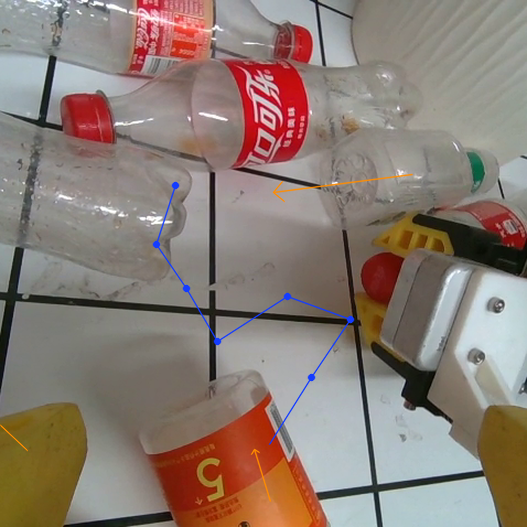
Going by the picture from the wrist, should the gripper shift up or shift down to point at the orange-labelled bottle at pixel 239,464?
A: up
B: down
B
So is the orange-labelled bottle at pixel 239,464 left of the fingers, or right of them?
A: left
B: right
A
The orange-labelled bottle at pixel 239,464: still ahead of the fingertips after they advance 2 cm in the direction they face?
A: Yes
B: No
A
